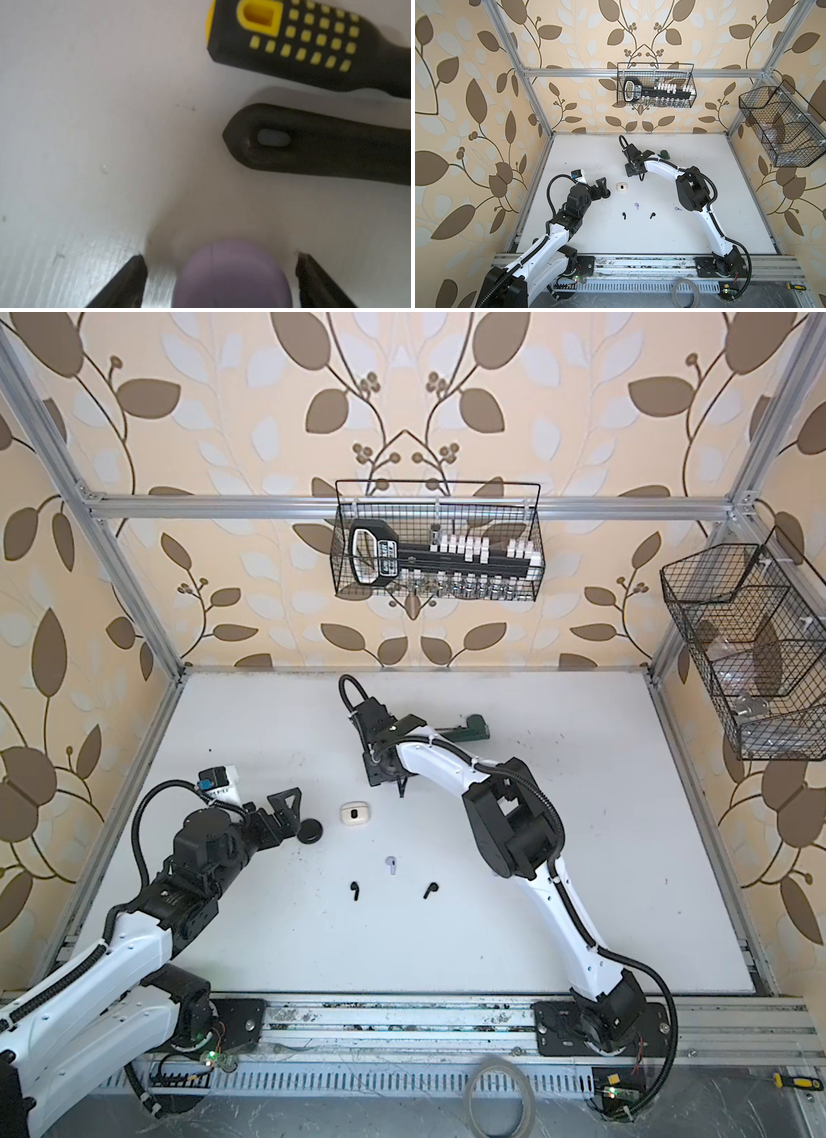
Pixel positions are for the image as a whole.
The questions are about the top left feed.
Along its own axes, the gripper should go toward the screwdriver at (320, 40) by 4 centimetres to the right and 8 centimetres up.
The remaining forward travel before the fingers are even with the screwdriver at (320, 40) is 2 centimetres.
